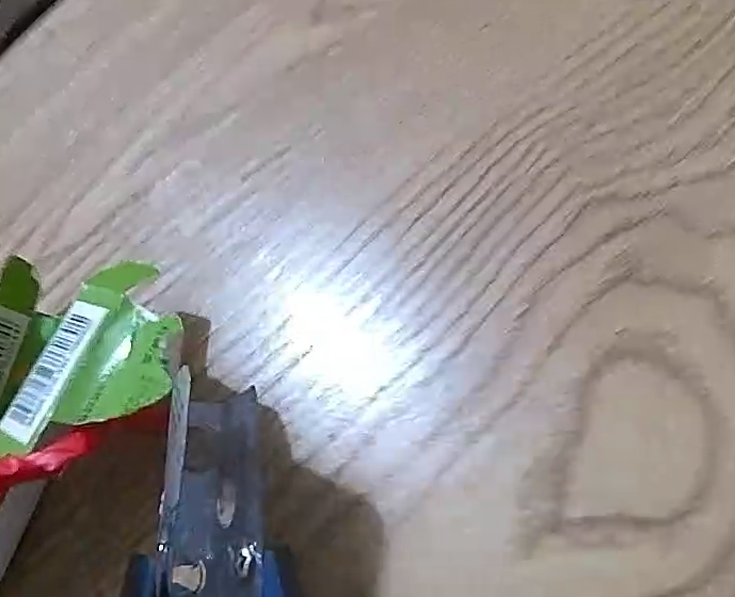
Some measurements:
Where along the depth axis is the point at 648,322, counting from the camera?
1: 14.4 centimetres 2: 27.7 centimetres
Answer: 1
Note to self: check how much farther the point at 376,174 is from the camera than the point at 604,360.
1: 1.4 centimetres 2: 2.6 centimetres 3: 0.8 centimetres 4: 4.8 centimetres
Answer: 4
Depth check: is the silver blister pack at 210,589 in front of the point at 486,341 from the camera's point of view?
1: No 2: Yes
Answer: 2
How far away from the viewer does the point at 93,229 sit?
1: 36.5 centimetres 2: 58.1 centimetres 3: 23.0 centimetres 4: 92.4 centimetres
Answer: 3
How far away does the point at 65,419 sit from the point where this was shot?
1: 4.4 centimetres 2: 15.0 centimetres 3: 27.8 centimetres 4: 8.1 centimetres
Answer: 2
